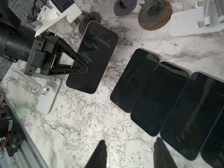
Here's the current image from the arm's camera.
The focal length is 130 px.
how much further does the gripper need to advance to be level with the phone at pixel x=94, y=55 8.6 in
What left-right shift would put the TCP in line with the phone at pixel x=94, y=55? left by 2.6 in
